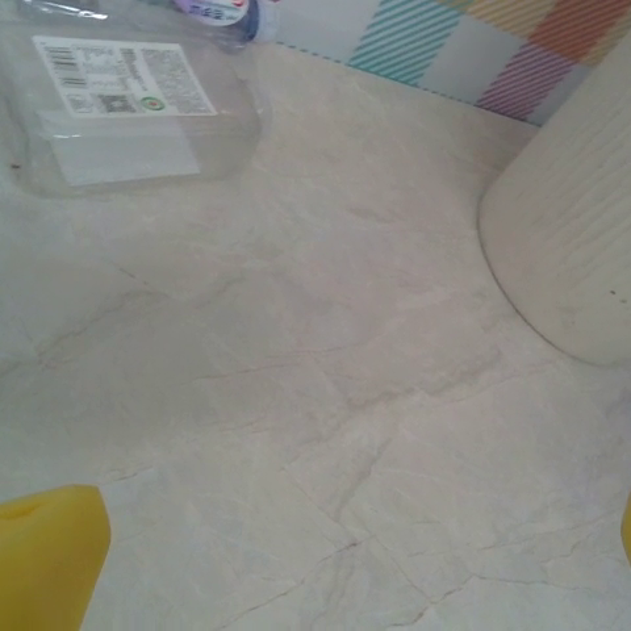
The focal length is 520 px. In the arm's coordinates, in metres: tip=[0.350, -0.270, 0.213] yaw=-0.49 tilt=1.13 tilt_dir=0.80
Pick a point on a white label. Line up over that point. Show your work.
White label: at (118, 112)
Spot straight below the gripper: (153, 603)
Gap right in the image: about -0.079 m
Gap up in the image: about 0.227 m
Image right, in the arm's axes = (cos(yaw), sin(yaw)) = (cos(-0.49), sin(-0.49)) = (0.882, -0.471)
Image up, in the arm's axes = (-sin(yaw), cos(yaw)) = (0.471, 0.882)
Move = gap right * image right + gap up * image up = -0.079 * (0.882, -0.471) + 0.227 * (0.471, 0.882) = (0.037, 0.237) m
Target = tip + move = (0.350, -0.270) + (0.037, 0.237) = (0.387, -0.033) m
Distance to move = sqrt(0.037^2 + 0.237^2) = 0.240 m
Lined up already (within 0.02 m)? 0.240 >= 0.02, so no
